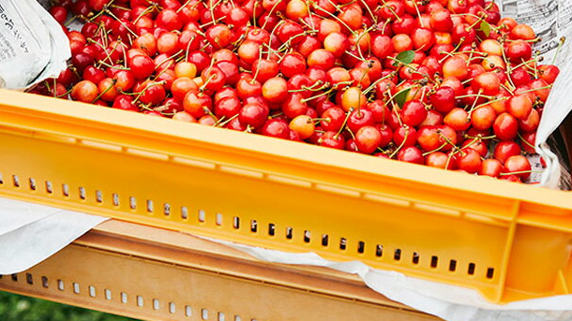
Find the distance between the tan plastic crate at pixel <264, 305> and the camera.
Roughly 90 cm.
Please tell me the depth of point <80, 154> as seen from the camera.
Roughly 88 cm.
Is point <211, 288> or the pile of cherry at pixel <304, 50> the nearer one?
Point <211, 288>.
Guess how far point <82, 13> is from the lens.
Roughly 111 cm.
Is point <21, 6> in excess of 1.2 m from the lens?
Nope.
